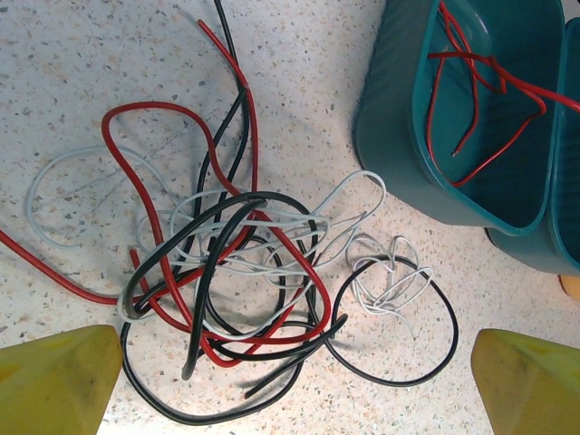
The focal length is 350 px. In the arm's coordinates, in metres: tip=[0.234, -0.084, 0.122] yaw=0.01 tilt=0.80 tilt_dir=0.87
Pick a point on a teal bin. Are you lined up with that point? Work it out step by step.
Teal bin: pixel (504, 198)
Going straight down, the gripper lands at: (178, 299)
Error right in the picture ~ 0.254 m
Error up in the picture ~ 0.069 m
Picture right, in the arm's axes = (cos(yaw), sin(yaw)) = (cos(0.01), sin(0.01)) = (1.000, 0.010)
Picture up, in the arm's axes = (-sin(yaw), cos(yaw)) = (-0.010, 1.000)
Move = error right * picture right + error up * picture up = 0.254 * (1.000, 0.010) + 0.069 * (-0.010, 1.000) = (0.253, 0.072) m
Goal = tip + move = (0.234, -0.084) + (0.253, 0.072) = (0.487, -0.012) m
Length of the move = sqrt(0.253**2 + 0.072**2) = 0.263 m
Lined up (within 0.02 m)? 0.263 >= 0.02, so no
